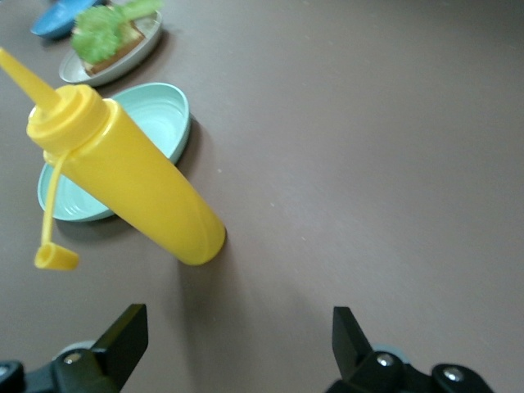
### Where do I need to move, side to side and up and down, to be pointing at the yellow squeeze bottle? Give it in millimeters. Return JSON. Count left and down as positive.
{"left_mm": 74, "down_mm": -90}

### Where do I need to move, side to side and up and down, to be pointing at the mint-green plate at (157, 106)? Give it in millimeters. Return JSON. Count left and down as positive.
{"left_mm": 122, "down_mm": -147}

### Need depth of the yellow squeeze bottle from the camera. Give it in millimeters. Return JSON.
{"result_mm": 152}

